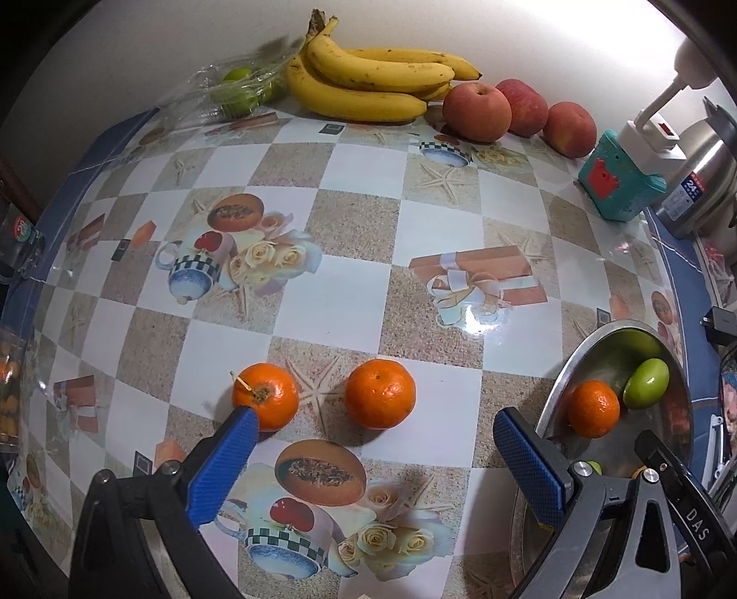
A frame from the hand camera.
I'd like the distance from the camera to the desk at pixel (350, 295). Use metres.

0.181 metres

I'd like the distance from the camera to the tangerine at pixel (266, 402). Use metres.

0.129 metres

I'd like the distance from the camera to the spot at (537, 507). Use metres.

0.067 metres

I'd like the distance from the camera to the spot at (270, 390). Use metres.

0.132 metres

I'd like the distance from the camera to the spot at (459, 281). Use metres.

0.187 metres

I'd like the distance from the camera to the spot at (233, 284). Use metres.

0.181 metres

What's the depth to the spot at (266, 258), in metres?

0.187 metres

